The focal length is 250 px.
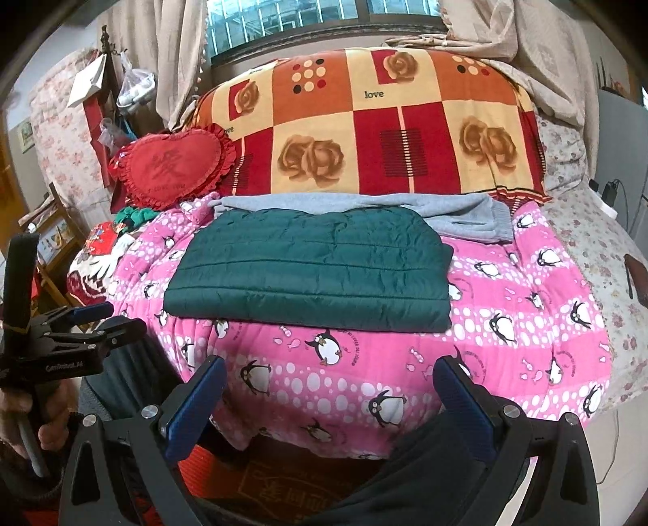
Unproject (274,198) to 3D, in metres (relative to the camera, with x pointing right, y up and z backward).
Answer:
(-0.148, 0.254, -0.675)

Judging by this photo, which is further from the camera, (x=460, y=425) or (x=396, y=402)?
(x=396, y=402)

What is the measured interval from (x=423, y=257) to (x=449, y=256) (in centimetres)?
6.3

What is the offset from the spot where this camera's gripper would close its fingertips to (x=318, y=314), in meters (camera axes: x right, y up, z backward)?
(-0.011, 0.000, -0.196)

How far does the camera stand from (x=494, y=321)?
31.5cm

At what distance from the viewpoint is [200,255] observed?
1.332 ft

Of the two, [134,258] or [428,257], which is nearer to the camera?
[428,257]

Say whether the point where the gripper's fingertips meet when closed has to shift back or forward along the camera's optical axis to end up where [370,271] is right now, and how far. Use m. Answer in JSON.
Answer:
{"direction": "forward", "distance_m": 0.191}

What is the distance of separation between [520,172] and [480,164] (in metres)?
0.119

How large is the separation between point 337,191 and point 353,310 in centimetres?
45.5

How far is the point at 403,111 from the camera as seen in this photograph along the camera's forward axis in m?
0.546

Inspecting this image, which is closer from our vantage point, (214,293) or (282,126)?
(214,293)

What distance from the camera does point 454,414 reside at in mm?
86

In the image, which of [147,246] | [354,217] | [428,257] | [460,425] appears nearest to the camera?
[460,425]

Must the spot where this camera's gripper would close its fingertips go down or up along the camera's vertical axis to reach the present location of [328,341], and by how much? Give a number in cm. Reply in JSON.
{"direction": "down", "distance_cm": 4.0}

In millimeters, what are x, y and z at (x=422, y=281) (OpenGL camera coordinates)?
(124, 8, -307)

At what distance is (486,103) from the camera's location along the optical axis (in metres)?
0.453

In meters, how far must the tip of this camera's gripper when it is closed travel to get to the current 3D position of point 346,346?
0.212

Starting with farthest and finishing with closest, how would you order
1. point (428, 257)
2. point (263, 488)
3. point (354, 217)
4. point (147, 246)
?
point (147, 246) > point (263, 488) > point (354, 217) > point (428, 257)

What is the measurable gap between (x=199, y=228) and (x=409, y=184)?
0.645m

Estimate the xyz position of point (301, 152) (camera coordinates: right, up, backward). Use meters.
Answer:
(-0.075, 0.400, -0.663)

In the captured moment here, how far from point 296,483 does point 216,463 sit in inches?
9.94

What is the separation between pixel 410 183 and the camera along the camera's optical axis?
0.598 m

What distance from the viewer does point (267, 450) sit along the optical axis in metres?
0.586

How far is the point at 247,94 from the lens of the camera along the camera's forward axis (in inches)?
25.56

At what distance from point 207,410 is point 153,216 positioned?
0.812m

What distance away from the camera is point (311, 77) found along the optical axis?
1.900ft
